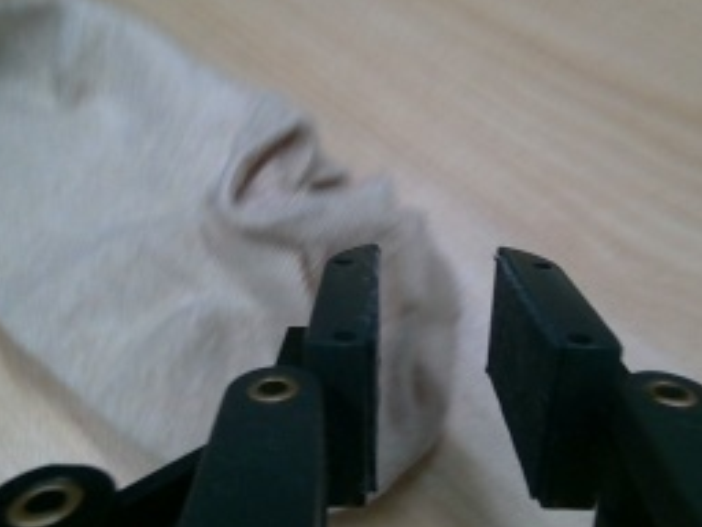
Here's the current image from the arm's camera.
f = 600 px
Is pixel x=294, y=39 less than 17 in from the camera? Yes.
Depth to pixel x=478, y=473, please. 118 mm.
